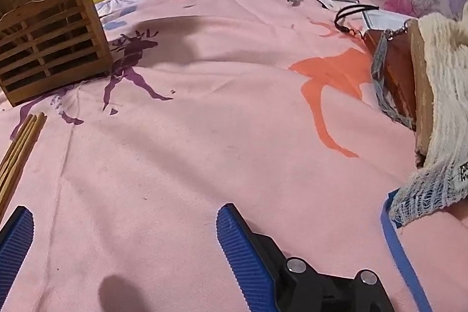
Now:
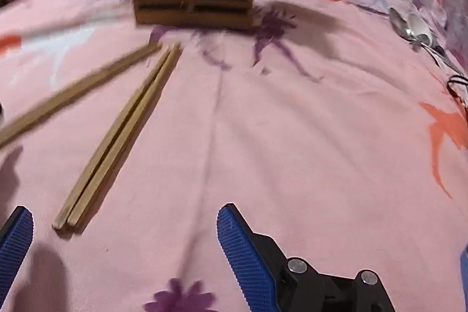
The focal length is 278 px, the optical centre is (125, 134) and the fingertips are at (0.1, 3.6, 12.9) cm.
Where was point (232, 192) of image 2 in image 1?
[72, 248]
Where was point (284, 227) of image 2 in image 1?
[118, 271]
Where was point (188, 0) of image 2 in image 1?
[43, 66]
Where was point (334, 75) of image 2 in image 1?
[186, 84]
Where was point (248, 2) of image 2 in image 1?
[95, 45]
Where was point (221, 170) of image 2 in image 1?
[63, 230]
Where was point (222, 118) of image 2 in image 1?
[68, 177]
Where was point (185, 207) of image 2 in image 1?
[36, 270]
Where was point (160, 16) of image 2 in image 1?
[28, 90]
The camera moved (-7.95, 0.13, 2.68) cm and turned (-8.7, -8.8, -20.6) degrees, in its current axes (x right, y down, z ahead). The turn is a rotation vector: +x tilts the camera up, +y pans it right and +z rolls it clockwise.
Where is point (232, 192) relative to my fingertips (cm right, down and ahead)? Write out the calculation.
Same point in image 1: (72, 248)
Lens distortion: too large to triangulate
Depth by eye ≈ 13.4 cm
Right of the camera ≈ 5.5 cm
Down from the camera ≈ 3.0 cm
Offset = (right, down, depth) - fingertips = (5.5, 3.0, 13.4) - (0.1, 3.6, 12.9) = (5.4, -0.6, 0.5) cm
Would closing now pinch that exact spot? no
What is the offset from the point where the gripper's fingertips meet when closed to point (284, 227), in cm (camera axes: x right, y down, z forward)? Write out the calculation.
Same point in image 1: (118, 271)
Lens distortion: too large to triangulate
Depth by eye ≈ 11.2 cm
Right of the camera ≈ 7.6 cm
Down from the camera ≈ 4.5 cm
Offset = (right, down, depth) - fingertips = (7.6, 4.5, 11.2) - (0.1, 3.6, 12.9) = (7.5, 0.9, -1.7) cm
Would closing now pinch that exact spot? no
